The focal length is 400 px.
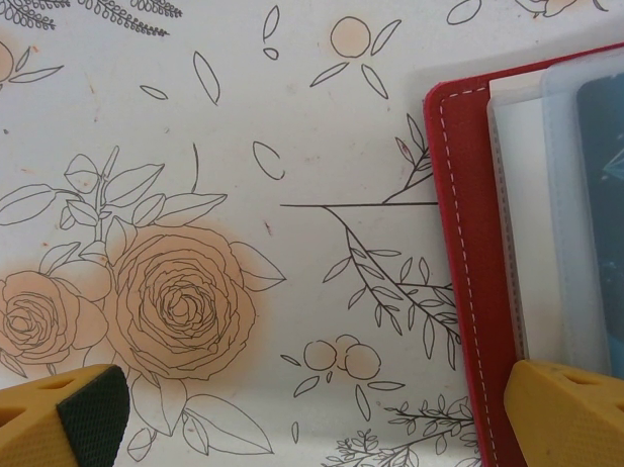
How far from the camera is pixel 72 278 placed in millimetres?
103

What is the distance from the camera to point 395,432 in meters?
0.100

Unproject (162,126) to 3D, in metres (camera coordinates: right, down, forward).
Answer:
(-0.037, -0.026, 0.097)

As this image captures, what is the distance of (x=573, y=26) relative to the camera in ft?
0.287

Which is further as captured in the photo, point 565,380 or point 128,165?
point 128,165

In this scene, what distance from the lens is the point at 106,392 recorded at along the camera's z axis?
0.280ft

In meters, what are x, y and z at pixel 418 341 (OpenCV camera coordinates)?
(0.026, 0.026, 0.097)

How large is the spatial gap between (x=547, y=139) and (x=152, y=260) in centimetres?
9.6

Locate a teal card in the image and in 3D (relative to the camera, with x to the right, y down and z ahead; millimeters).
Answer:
(610, 193), at (62, -8, 82)

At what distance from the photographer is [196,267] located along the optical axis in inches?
3.94

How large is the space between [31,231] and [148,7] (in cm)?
6.4

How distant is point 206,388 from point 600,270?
97 millimetres

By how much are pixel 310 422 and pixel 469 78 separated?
92mm

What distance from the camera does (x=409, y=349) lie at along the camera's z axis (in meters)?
0.098

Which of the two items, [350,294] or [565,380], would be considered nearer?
[565,380]

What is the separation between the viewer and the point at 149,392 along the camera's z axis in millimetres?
105

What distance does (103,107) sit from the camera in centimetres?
9.8
